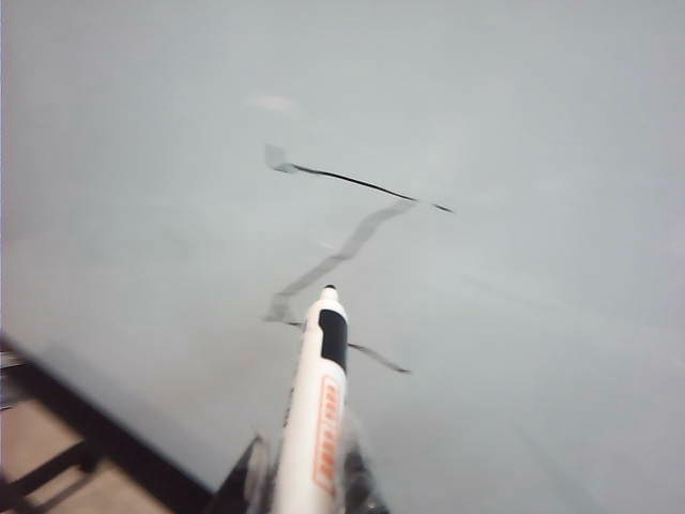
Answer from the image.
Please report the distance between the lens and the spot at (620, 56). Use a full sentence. The distance from the camera to the spot at (620, 56) comes out to 17.7 centimeters.
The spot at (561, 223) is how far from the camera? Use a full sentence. The distance from the camera to the spot at (561, 223) comes out to 20.5 centimeters.
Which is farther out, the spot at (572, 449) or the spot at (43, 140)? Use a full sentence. Comparing the spot at (43, 140) and the spot at (572, 449), the more distant object is the spot at (43, 140).
